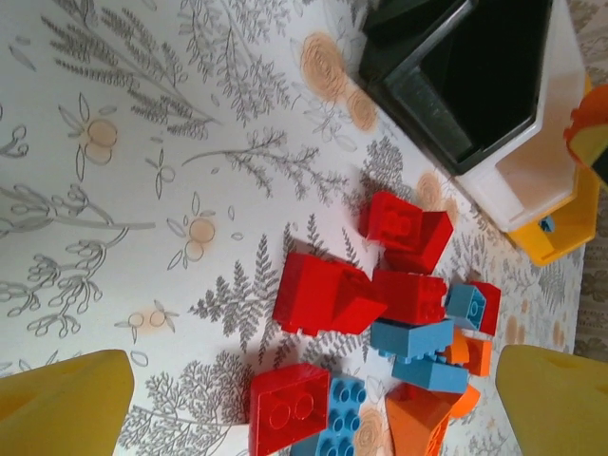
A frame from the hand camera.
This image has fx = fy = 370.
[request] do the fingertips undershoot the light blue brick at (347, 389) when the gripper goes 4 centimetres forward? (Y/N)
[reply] Y
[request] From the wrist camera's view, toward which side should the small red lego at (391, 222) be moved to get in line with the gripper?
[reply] left
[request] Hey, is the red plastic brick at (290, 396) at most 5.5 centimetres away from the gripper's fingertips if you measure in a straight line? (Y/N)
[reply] N
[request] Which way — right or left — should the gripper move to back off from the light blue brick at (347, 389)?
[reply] left
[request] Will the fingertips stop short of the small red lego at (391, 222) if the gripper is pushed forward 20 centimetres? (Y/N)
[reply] N
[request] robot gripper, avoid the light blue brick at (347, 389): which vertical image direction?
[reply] up
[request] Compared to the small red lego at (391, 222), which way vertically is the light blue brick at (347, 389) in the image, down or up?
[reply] down
